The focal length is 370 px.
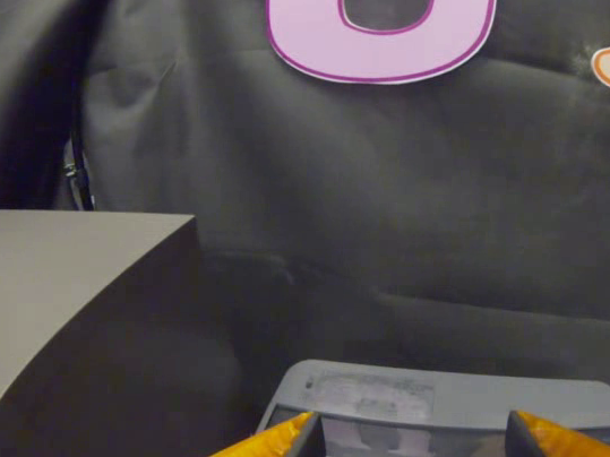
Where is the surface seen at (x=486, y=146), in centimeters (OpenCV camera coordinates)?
(17.4, -10.0, 33.4)

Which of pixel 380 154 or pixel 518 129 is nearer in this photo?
pixel 518 129

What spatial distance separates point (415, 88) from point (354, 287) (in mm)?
290

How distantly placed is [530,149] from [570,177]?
5.7 centimetres

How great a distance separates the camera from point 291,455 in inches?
4.18

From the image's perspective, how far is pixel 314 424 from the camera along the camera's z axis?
0.134 meters

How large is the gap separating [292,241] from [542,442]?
1.336ft

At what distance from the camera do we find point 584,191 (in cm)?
30.9

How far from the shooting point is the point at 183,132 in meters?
0.464

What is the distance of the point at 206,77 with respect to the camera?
41.9 cm

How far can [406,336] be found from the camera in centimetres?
48.1

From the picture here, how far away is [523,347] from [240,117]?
512 mm

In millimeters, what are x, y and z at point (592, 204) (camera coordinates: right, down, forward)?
(301, -41, 311)

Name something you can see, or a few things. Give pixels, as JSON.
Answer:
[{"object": "grey top-loading washing machine", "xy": [450, 394]}, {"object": "plain grey box-like block", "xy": [31, 302]}]

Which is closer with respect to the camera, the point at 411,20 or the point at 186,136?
the point at 411,20

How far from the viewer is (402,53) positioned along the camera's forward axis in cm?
32.2

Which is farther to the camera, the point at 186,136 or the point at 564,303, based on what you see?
the point at 186,136

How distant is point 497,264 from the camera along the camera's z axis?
38.9 centimetres
